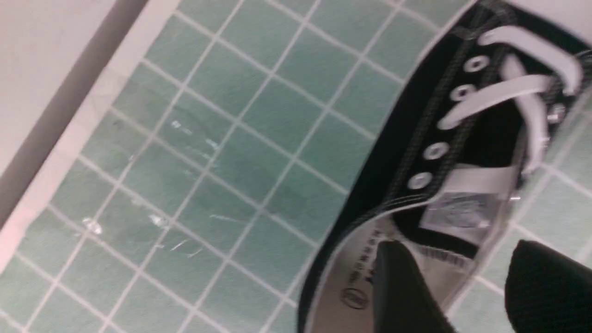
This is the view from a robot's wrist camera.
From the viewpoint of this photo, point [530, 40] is 8.1 inches away.
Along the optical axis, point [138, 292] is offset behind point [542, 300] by 7.5 inches.
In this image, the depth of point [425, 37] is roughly 10.8 inches.
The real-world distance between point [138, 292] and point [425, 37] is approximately 10.2 inches.
